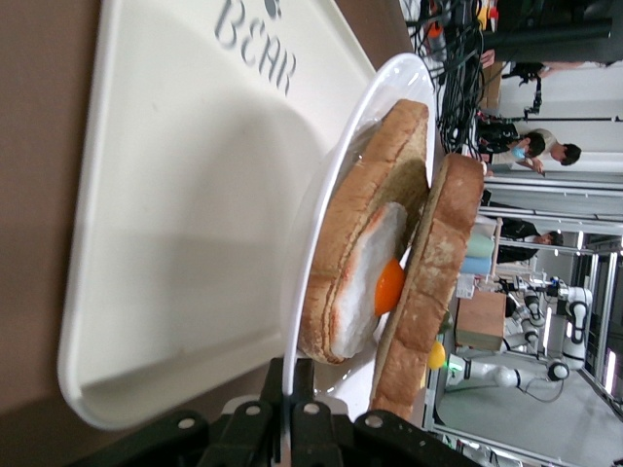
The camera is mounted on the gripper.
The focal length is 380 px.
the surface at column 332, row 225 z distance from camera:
181 millimetres.
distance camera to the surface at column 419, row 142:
201 millimetres.
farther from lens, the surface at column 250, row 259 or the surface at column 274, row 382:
The surface at column 250, row 259.
